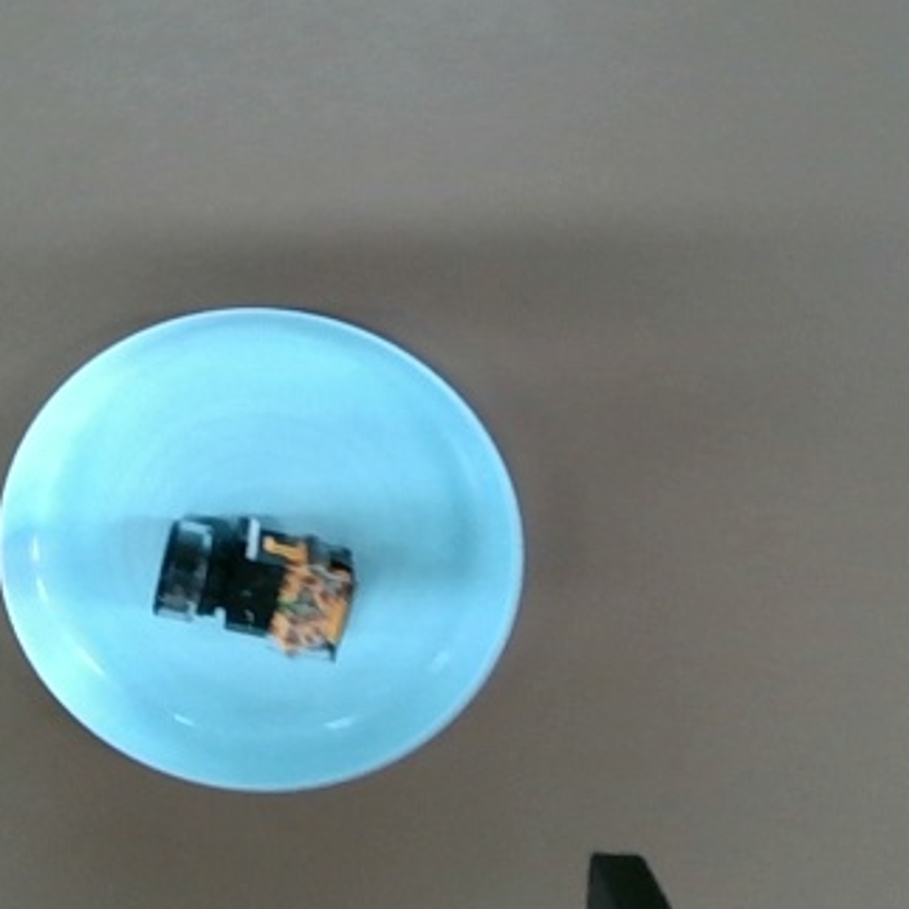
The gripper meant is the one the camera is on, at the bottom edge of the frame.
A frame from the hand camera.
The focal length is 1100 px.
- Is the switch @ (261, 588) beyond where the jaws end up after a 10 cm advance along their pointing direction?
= yes
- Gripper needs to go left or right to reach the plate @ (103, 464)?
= left
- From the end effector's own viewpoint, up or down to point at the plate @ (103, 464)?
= up
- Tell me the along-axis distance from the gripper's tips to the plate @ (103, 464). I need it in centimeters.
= 23.0
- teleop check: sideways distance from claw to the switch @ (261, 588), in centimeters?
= 1.7 to the left
